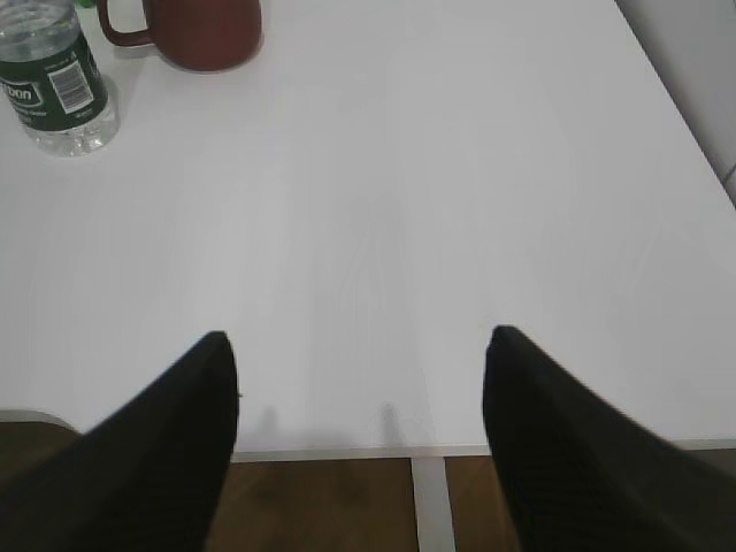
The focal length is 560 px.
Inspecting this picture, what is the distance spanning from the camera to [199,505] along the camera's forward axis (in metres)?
0.097

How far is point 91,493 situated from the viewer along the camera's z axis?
0.216 feet

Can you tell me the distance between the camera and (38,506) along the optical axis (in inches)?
2.50

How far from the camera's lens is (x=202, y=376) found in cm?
9.7

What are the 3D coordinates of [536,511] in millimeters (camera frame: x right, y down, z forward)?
(27, 42, 94)

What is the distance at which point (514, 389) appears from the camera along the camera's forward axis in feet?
0.333

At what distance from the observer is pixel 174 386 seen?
0.093 m

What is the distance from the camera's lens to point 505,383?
0.106m

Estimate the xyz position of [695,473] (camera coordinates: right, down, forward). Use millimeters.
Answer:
(40, 27, 70)

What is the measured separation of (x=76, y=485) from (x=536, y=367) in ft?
0.234

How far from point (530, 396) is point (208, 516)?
0.061 m

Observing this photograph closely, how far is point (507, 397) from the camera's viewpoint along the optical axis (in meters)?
0.105

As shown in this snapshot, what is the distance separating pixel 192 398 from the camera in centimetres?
9.2

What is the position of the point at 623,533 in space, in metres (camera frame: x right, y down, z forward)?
(0.028, 0.031, 0.064)
